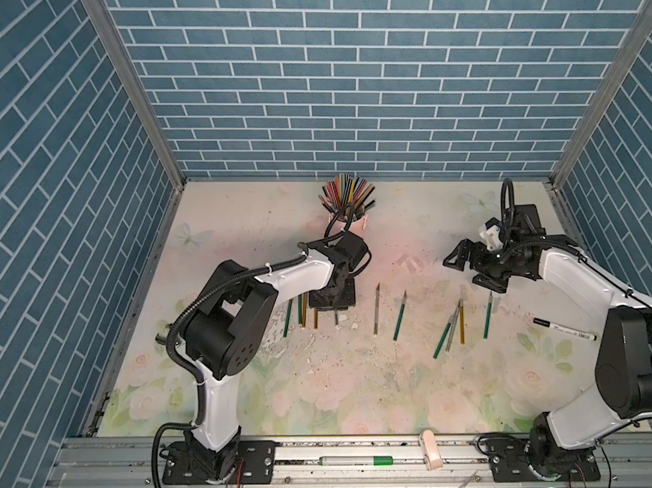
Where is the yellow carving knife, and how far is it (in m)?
(463, 309), 0.957 m
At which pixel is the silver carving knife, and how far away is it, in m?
(450, 336), 0.916 m
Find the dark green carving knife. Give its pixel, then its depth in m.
(443, 336), 0.915 m
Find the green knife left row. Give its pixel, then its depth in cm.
(405, 296), 98.3 cm
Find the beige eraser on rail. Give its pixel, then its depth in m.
(435, 460), 0.741 m
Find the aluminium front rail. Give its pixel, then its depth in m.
(325, 482), 0.739 m
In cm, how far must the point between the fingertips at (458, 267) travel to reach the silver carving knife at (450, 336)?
16.0
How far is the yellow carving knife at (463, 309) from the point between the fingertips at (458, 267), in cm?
11.5
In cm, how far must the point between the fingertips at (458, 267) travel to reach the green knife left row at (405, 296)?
15.2
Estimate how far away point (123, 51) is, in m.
0.93
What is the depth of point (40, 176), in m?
0.72
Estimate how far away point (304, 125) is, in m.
1.12
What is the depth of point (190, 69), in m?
0.99
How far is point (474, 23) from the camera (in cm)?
90.1
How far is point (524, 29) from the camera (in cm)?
91.6
